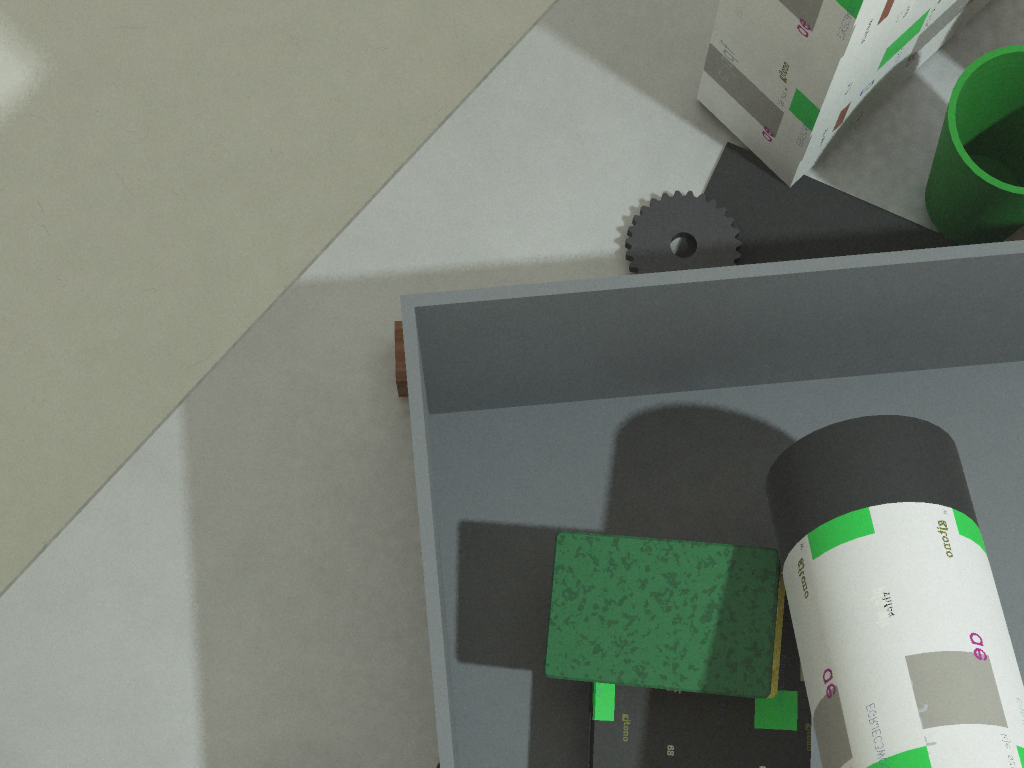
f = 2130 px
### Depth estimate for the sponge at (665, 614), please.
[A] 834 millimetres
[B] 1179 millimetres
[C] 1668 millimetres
[A]

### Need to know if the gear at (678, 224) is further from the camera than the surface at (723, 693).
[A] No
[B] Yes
[B]

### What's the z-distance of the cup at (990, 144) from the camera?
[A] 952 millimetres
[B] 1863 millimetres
[A]

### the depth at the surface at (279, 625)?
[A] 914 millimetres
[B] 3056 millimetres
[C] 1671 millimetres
[A]

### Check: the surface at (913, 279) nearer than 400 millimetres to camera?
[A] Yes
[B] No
[B]

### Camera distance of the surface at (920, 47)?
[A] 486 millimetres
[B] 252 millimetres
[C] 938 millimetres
[C]

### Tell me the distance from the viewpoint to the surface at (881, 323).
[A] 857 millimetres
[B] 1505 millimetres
[A]

